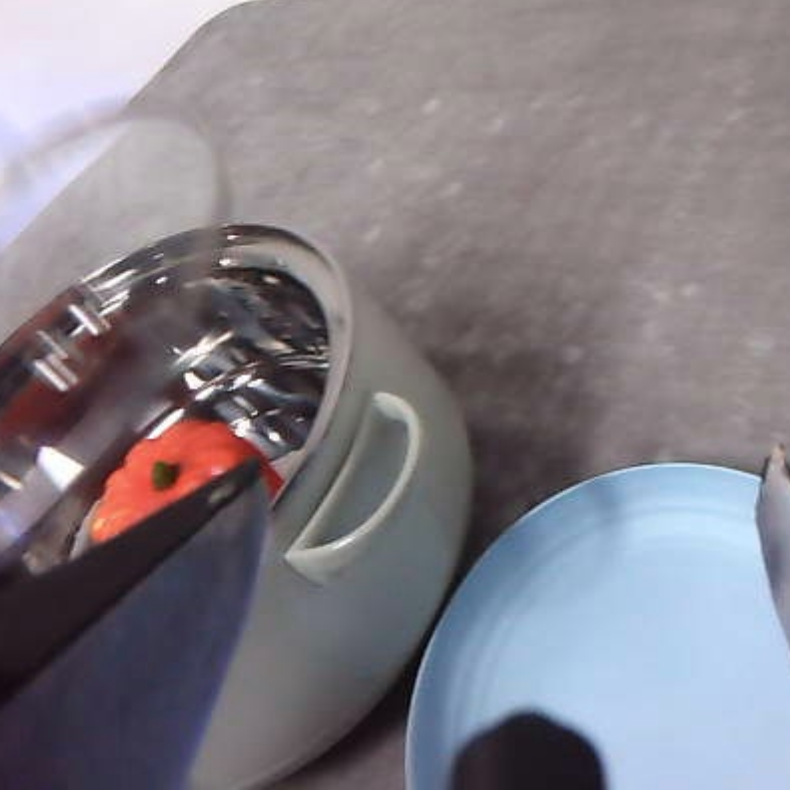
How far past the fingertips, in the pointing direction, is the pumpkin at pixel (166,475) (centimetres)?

22.0 cm from the fingertips.

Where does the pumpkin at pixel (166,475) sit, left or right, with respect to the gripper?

Left, no doubt.

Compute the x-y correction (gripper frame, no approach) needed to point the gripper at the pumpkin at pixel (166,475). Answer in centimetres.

The gripper should go 14.9 cm left and 13.4 cm down.

